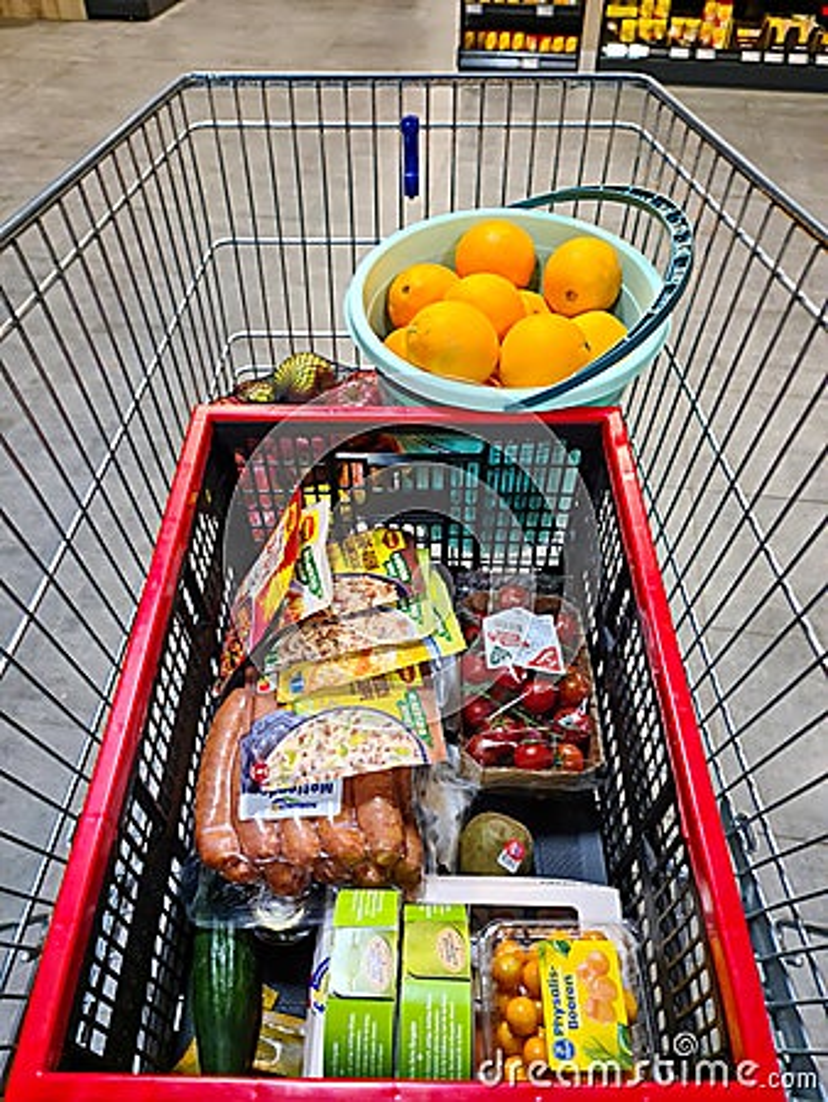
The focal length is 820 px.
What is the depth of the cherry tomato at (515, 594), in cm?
108.0
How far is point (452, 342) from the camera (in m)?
0.958
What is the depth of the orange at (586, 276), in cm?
108.2
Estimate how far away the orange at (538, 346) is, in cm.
97.2
